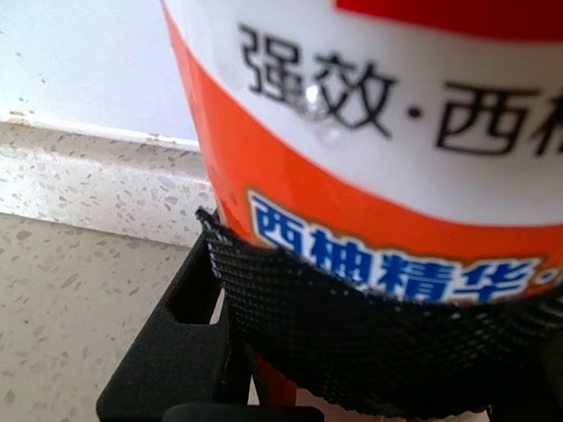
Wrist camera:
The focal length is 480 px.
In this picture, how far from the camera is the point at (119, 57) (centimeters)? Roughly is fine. Approx. 17 centimeters.
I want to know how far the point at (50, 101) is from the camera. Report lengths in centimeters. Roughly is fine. Approx. 19 centimeters.
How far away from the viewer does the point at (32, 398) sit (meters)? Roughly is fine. Approx. 0.17 meters.
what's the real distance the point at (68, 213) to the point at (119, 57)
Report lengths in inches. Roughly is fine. Approx. 3 inches.
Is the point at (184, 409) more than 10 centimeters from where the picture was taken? Nope.
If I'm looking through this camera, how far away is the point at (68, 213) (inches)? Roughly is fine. Approx. 8 inches.
